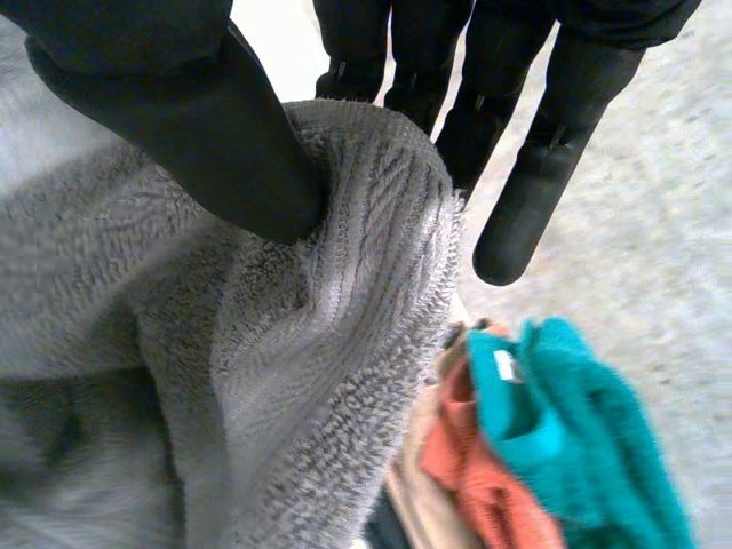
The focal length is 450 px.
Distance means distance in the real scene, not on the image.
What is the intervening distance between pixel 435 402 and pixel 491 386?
0.039 metres

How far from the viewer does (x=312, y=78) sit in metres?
0.618

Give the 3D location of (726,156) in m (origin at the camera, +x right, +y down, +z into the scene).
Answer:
(0.434, -0.137, 0.531)

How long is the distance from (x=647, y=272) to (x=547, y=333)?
0.327m

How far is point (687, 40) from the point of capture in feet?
1.720

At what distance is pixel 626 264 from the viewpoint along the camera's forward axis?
60.2 centimetres

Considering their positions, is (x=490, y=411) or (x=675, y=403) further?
(x=675, y=403)

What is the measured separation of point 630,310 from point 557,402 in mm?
446

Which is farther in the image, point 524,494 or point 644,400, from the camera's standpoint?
point 644,400

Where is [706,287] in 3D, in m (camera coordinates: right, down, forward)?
(0.438, 0.021, 0.568)

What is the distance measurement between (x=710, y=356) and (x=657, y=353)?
0.059 m

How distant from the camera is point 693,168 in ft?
1.796

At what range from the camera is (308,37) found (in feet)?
2.233

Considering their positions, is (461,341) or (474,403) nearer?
(474,403)

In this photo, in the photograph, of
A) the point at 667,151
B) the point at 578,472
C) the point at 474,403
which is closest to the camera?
the point at 578,472

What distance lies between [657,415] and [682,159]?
1.143 ft

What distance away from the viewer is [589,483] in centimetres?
24.3

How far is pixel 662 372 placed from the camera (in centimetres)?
61.0

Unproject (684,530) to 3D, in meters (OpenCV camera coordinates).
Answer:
(0.174, 0.140, 0.241)

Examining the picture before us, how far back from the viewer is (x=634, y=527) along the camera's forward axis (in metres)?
0.243

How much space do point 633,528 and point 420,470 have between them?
0.396 ft

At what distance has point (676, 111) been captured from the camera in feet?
1.781

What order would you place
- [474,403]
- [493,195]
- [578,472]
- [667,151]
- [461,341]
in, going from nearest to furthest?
1. [578,472]
2. [474,403]
3. [461,341]
4. [667,151]
5. [493,195]
